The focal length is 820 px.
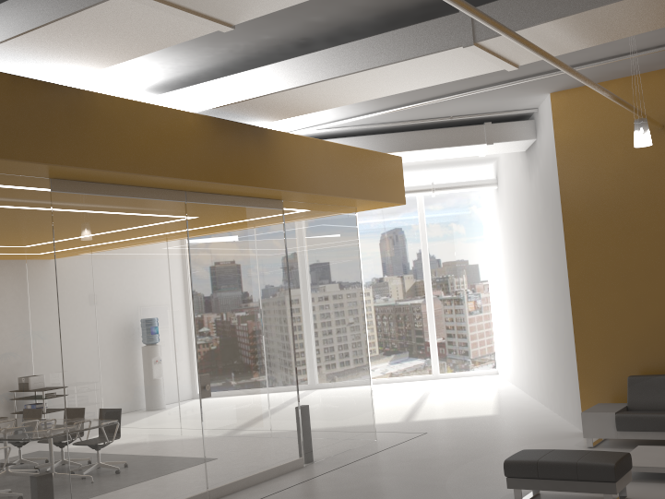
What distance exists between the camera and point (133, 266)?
8.03 m

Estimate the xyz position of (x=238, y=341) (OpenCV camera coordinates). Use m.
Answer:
(-1.06, 1.04, 9.21)

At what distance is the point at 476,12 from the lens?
537cm

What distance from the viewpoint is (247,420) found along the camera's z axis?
30.2ft

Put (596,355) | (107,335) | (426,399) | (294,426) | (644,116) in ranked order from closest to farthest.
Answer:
(107,335) < (644,116) < (294,426) < (596,355) < (426,399)

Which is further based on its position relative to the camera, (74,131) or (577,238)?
(577,238)

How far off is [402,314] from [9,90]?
13.4 meters

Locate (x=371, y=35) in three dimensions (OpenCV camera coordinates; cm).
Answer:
(37, -206, 792)

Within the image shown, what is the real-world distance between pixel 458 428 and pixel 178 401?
195 inches

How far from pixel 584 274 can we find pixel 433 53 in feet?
15.7

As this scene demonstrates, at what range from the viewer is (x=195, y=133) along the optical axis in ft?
27.0

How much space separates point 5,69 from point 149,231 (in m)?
2.14

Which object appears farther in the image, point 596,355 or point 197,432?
point 596,355

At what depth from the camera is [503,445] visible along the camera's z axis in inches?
403

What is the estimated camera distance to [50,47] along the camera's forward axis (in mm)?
6343

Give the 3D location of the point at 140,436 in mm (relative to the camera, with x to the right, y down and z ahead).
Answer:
(-1848, 1804, 7868)

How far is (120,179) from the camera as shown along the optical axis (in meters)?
7.69

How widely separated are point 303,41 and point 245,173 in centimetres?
164

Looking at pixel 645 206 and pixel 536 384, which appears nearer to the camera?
pixel 645 206

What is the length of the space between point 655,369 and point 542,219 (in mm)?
2905

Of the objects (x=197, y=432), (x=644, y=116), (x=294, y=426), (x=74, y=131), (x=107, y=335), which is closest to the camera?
(x=74, y=131)

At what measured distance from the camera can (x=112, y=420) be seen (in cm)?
761

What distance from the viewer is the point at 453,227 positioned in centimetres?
1894
